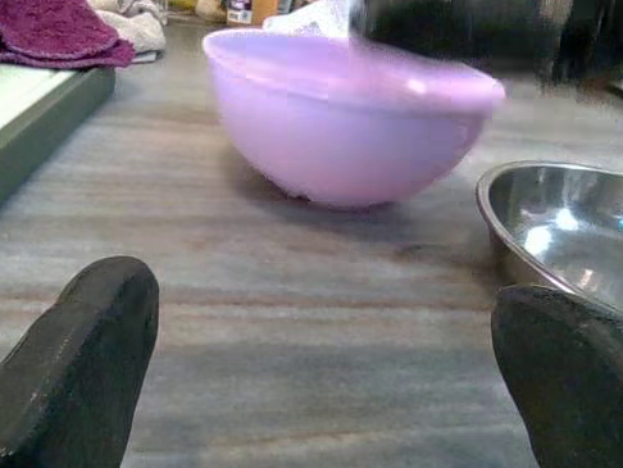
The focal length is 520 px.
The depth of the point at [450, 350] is 183 mm.
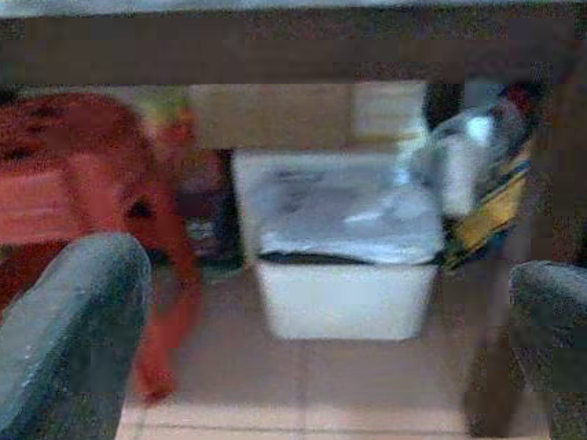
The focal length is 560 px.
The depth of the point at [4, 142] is 813 mm.
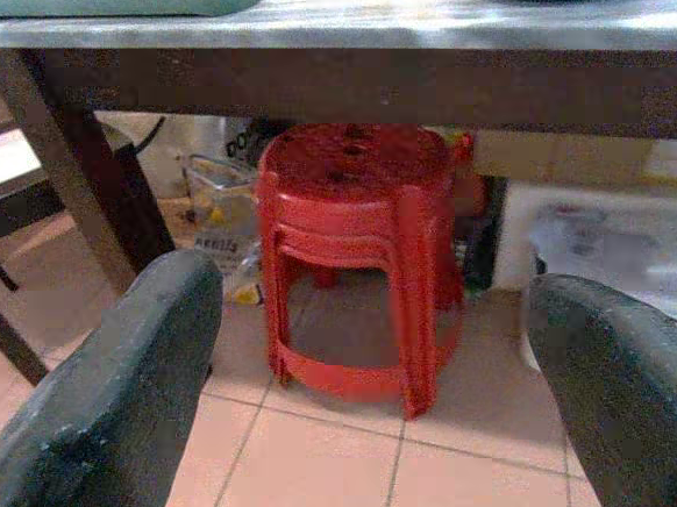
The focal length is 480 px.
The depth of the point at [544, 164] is 871 mm.
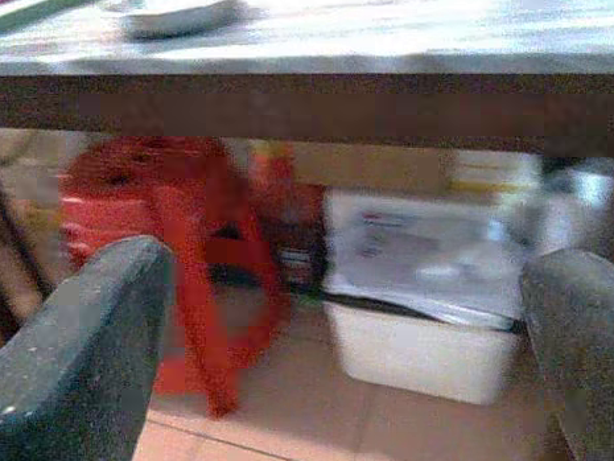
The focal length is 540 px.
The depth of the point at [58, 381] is 59 mm.
